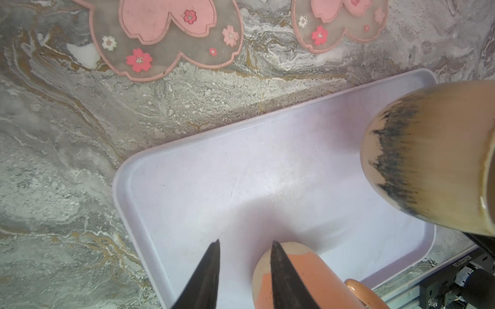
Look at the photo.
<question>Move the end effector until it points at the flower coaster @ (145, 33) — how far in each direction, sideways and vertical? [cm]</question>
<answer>8.0 left / 10.4 up</answer>
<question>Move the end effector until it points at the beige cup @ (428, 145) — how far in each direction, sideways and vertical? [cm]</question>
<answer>11.6 right / 4.2 up</answer>
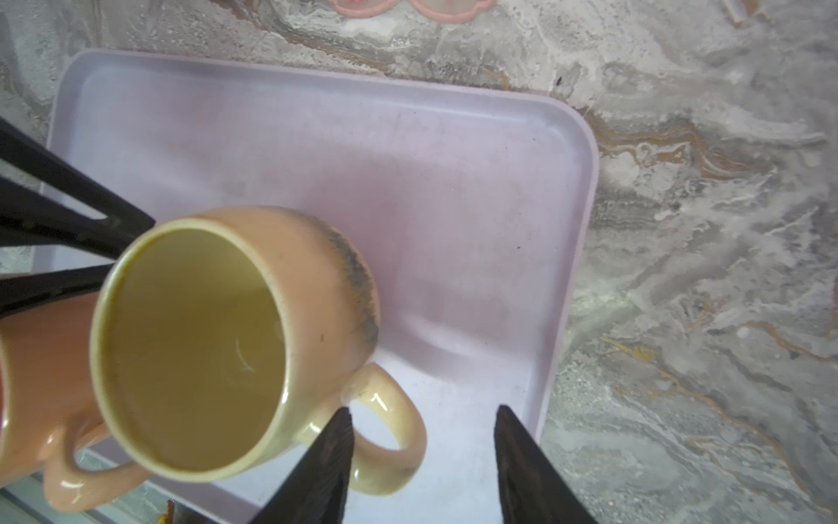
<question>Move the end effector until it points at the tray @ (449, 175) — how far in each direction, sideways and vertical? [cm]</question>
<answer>1.9 right / 4.9 up</answer>
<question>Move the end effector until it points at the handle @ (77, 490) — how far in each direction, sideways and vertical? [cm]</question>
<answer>13.8 left / 4.6 down</answer>
